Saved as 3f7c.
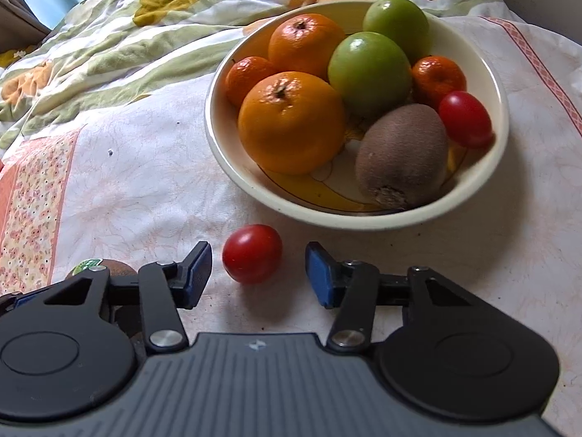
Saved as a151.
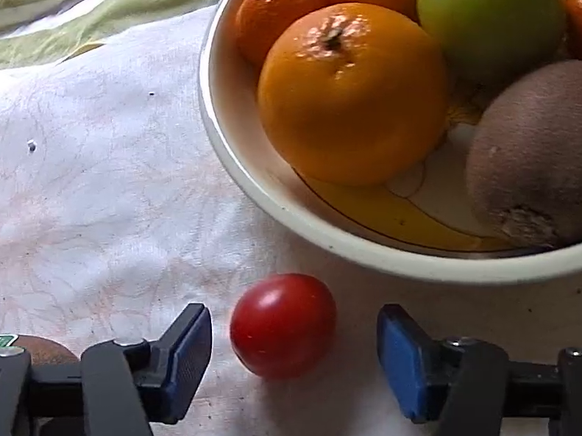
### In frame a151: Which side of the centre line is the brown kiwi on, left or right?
right

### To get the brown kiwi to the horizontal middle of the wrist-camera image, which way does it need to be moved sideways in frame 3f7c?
left

